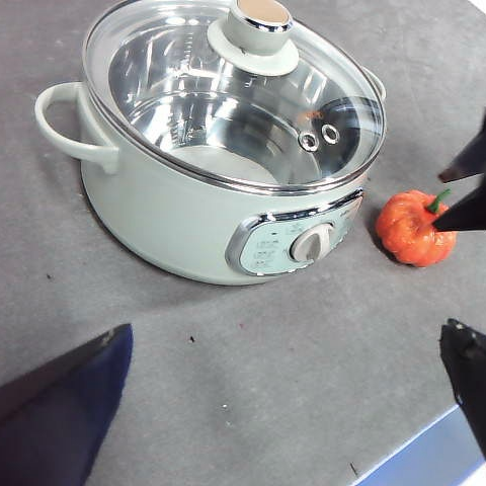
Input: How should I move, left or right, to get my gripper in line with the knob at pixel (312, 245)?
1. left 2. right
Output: 2.
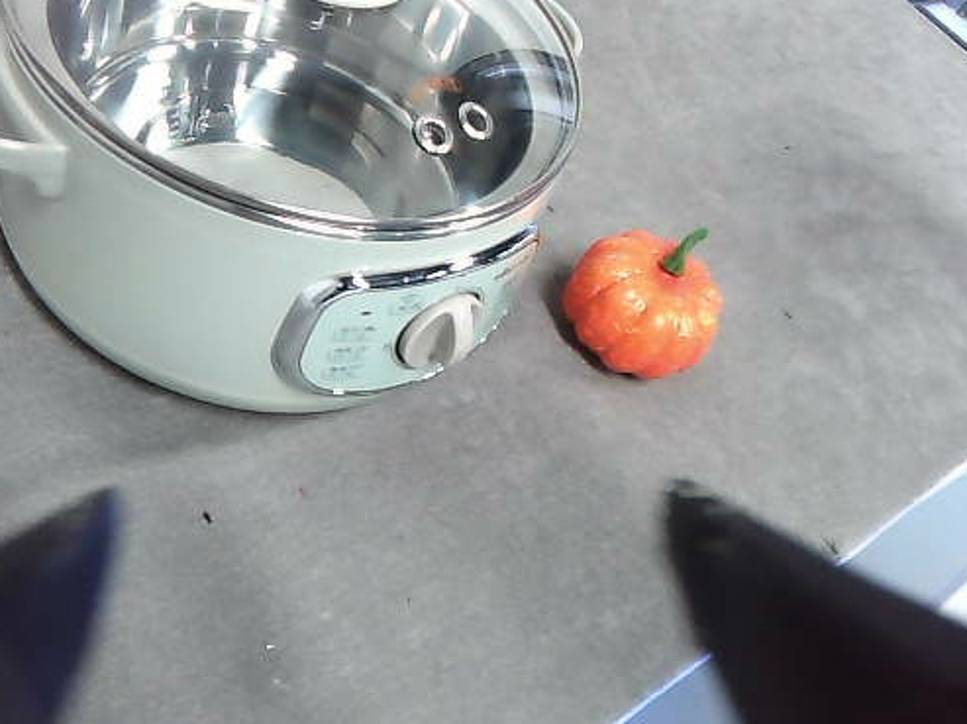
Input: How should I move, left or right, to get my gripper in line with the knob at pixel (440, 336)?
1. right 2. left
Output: 1.
